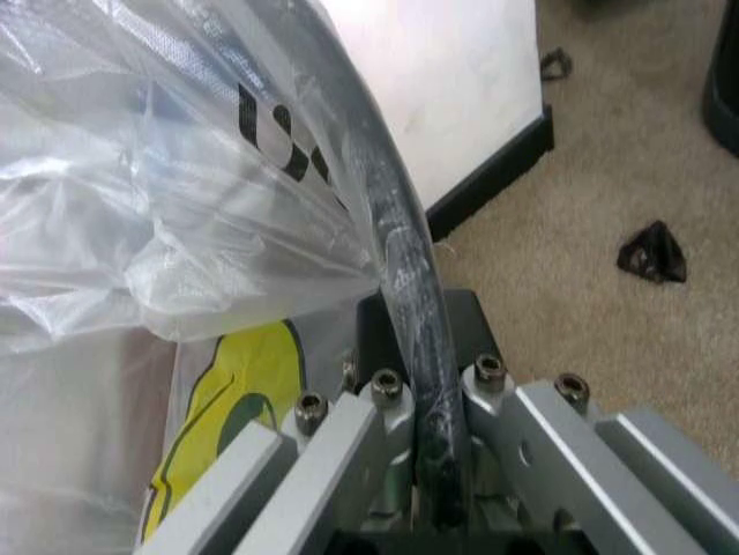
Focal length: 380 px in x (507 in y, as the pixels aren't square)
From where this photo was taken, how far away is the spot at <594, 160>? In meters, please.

0.52 m.

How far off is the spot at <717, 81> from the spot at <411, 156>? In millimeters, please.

Roughly 362 mm in a straight line.

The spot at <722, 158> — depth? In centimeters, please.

44 cm or so.

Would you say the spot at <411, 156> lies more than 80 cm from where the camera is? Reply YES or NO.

NO

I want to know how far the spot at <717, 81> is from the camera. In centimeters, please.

That's 43 cm.

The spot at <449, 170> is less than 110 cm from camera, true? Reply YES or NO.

YES

